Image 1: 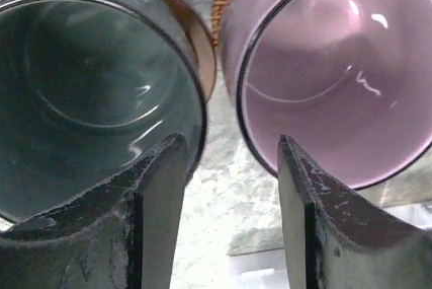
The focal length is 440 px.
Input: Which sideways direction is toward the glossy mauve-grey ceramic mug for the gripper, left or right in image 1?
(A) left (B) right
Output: B
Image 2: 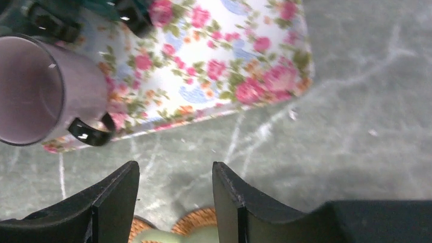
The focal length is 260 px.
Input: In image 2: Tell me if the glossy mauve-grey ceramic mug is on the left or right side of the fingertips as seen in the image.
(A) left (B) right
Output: A
